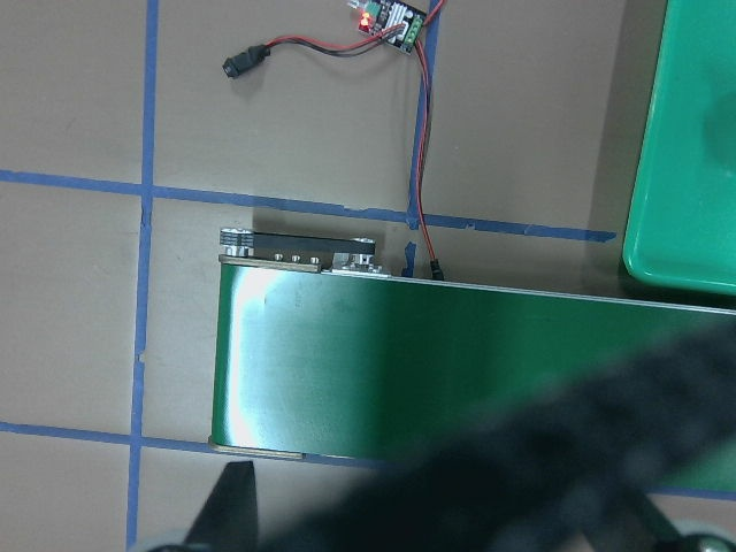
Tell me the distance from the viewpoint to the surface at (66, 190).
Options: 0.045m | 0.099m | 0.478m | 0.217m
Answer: 0.478m
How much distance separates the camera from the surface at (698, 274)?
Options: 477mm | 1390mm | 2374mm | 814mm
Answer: 477mm
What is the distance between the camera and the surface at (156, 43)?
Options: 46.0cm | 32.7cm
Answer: 46.0cm
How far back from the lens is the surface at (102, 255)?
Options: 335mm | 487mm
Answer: 487mm
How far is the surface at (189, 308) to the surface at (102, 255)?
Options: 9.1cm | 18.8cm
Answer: 9.1cm
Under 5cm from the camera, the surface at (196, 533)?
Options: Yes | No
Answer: No
